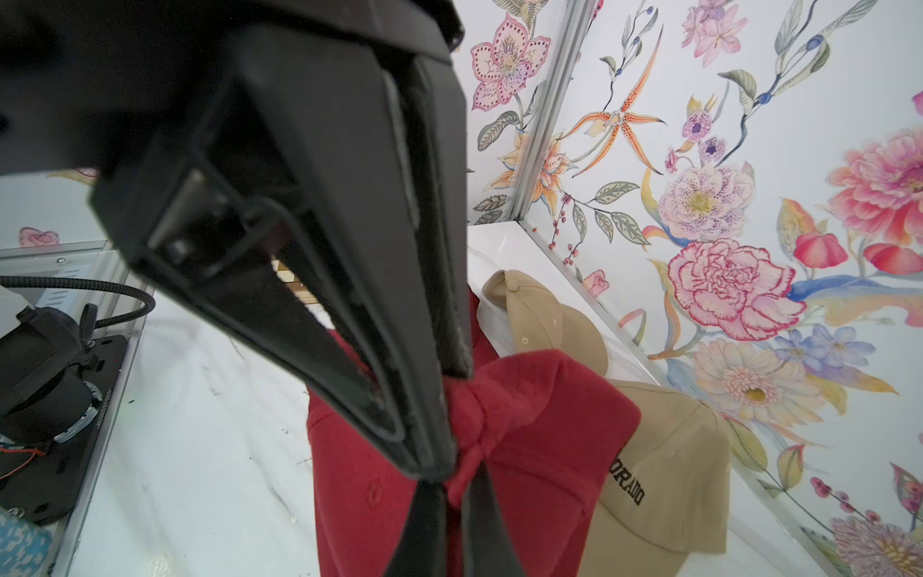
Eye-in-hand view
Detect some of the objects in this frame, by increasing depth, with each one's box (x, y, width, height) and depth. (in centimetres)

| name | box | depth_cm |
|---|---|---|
| beige baseball cap | [578, 380, 152, 197] | 33.6 |
| beige baseball cap | [482, 270, 127, 106] | 42.2 |

